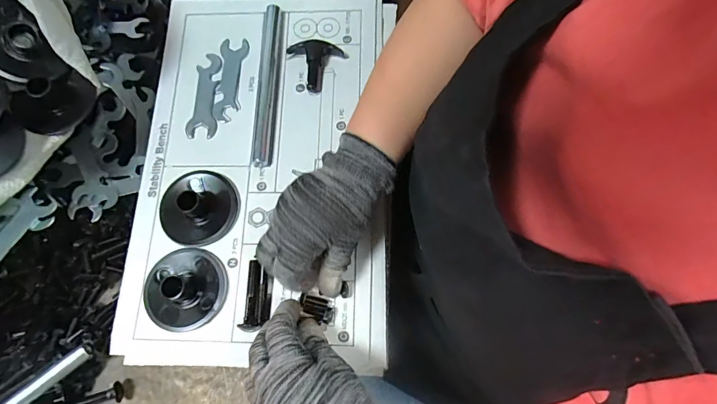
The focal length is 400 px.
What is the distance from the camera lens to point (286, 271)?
292 millimetres

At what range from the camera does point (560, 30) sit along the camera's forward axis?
0.195 m

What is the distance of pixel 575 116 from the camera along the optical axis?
18.6 cm

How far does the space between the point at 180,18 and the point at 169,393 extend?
0.387 m

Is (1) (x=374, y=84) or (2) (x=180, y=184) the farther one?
(2) (x=180, y=184)

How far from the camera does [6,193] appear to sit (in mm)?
330

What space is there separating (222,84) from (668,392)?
0.418 metres

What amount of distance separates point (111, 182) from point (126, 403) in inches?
8.44

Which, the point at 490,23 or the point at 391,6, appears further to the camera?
the point at 391,6

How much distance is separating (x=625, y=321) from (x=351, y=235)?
185mm

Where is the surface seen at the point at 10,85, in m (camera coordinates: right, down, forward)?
(-0.310, -0.103, 0.354)

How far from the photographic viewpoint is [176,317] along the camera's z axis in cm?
34.9

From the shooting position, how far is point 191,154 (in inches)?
15.49

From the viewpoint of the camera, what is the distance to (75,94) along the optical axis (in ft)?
1.203

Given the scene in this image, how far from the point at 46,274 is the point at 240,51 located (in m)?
0.293

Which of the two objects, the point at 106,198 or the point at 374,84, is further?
the point at 106,198

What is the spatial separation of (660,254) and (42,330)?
0.473m

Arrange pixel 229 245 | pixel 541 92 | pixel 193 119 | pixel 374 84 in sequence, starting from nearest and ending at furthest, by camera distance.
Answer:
pixel 541 92
pixel 374 84
pixel 229 245
pixel 193 119

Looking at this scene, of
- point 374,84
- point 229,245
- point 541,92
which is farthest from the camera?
point 229,245

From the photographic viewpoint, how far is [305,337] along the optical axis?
31.1 centimetres

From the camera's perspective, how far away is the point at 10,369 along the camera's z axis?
0.356 meters

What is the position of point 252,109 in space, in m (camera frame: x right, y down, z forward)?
(-0.108, -0.095, 0.408)

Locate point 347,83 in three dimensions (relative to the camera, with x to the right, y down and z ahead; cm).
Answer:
(-1.1, -12.2, 40.8)
